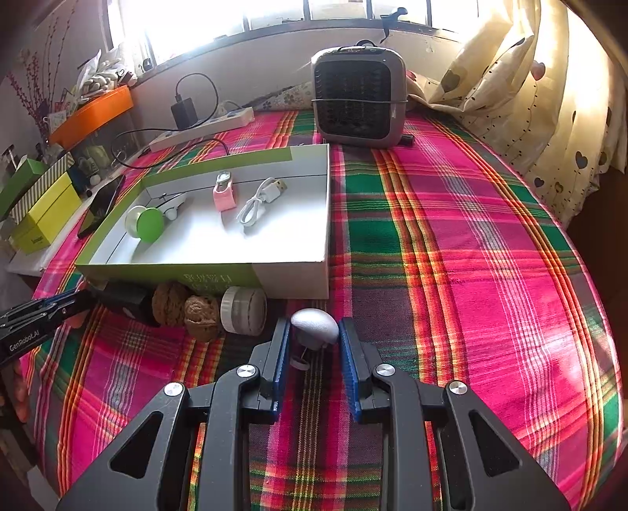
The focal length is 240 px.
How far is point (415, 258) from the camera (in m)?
0.160
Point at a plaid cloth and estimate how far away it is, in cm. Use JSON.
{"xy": [471, 275], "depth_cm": 14.4}
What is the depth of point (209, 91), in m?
0.453
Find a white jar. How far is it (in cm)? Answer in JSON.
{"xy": [243, 311], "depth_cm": 12.0}
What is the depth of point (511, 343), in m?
0.107
